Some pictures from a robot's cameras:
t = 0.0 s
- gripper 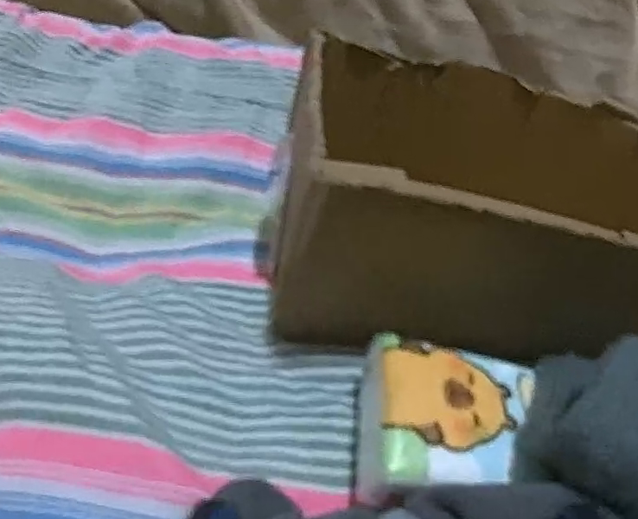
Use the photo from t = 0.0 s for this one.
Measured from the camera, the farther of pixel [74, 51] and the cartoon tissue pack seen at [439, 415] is pixel [74, 51].
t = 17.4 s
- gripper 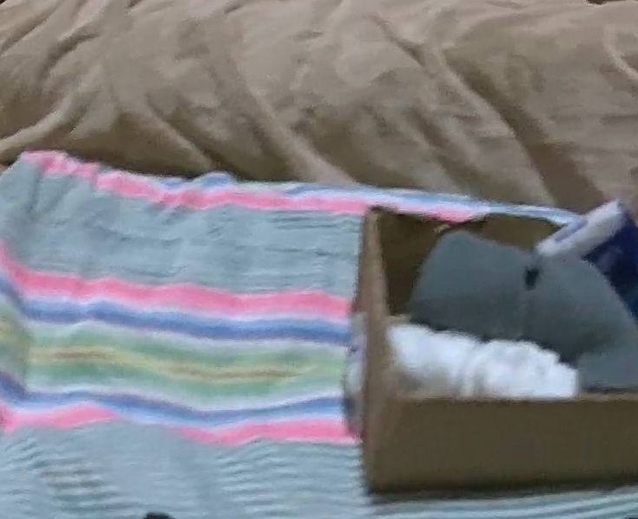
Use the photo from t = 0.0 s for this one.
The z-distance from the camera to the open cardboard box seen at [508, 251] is 14.5 centimeters.
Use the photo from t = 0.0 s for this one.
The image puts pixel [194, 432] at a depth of 13.6 centimeters.
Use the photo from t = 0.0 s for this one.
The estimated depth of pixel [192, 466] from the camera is 12.5 centimeters.
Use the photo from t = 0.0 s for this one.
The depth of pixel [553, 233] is 13.9 centimeters.
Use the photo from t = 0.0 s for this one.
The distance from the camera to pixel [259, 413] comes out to 14.9 centimeters.
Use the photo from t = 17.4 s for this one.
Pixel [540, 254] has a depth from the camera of 22.8 centimeters.
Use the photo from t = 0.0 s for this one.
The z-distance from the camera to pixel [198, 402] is 14.6 centimeters.
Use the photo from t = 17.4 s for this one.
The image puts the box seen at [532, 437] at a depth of 17.4 centimeters.
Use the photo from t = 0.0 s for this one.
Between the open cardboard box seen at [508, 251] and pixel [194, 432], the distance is 10.1 centimeters.
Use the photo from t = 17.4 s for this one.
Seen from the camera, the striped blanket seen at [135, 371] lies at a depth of 25.9 centimeters.
